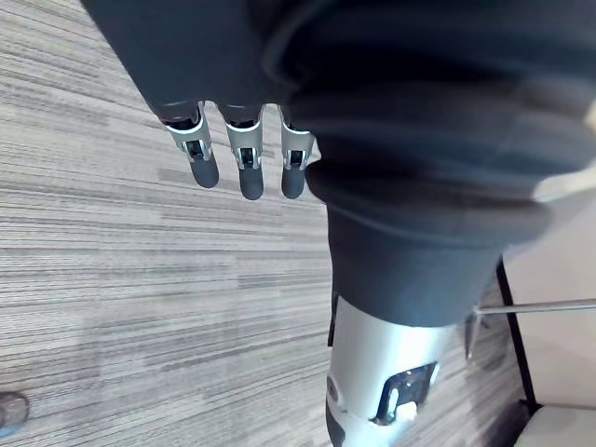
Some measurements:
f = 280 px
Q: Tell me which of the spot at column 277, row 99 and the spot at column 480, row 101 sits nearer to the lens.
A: The spot at column 480, row 101
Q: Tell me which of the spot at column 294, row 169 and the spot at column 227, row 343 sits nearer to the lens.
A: The spot at column 294, row 169
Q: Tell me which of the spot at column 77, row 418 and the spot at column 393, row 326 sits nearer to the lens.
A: The spot at column 393, row 326
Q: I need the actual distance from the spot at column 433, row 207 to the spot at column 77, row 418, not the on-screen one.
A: About 61.1 cm
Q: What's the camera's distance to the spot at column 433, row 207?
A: About 5.2 cm
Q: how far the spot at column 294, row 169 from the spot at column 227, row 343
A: About 53.7 cm
